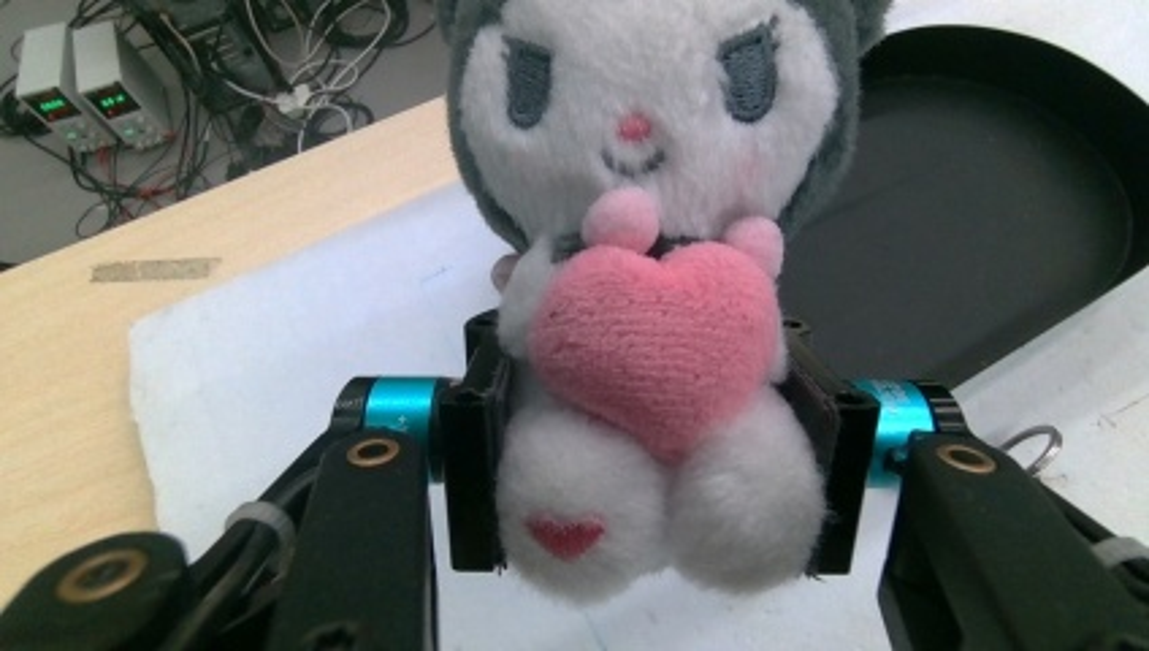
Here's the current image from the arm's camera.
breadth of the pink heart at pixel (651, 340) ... 2 centimetres
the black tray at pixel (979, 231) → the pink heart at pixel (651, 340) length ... 28 centimetres
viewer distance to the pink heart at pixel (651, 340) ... 5 centimetres
